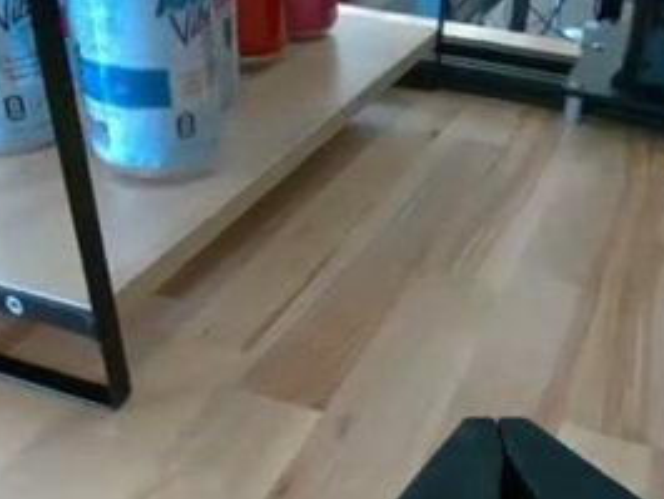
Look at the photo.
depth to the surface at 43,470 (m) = 0.29
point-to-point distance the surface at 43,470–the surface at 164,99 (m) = 0.17
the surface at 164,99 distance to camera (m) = 0.37
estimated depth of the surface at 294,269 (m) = 0.40
